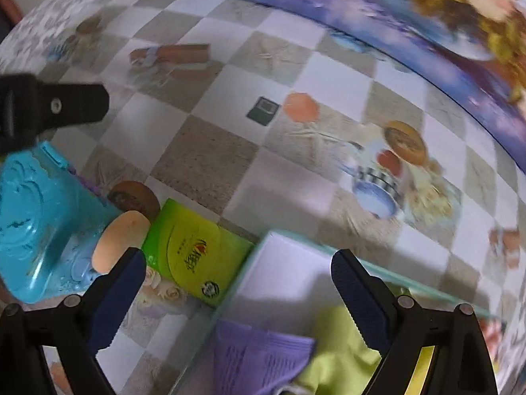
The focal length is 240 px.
### Camera-wise, the small dark square or the green tissue pack, which is closer?
the green tissue pack

### How much is the width of the small dark square?
0.021 meters

### What distance separates the lime-green cloth @ <344, 370> from the camera?
0.105 meters

### How far is the purple cloth @ <264, 358> from where the picture was taken?
0.116 meters

